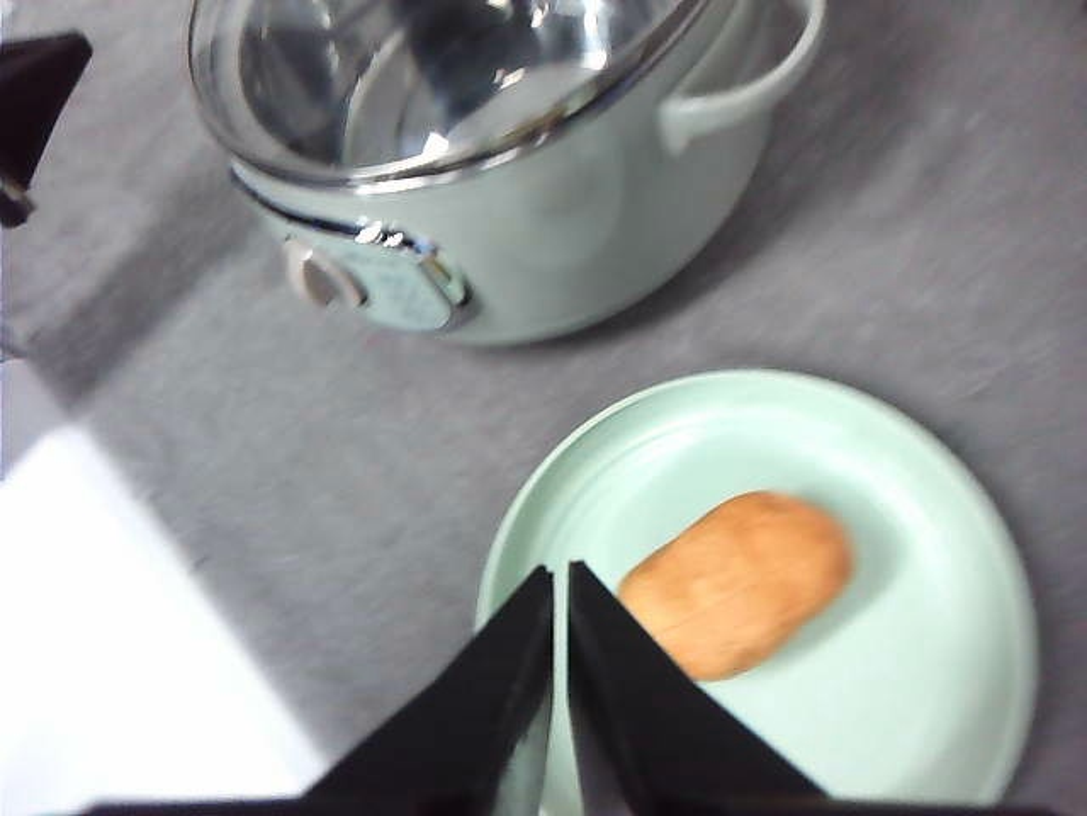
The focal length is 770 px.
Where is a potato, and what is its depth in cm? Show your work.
Pixel: (737, 582)
Opposite edges: (698, 521), (789, 635)
Span in the image = √((789 - 698)² + (635 - 521)²) = 146 px
True span ≈ 4.8 cm
Distance from the camera = focal length × true span / span in the image = 770 × 4.8 / 146 = 25.3 cm
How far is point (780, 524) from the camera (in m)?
0.268
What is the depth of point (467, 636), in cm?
34.0
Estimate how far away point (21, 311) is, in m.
0.505
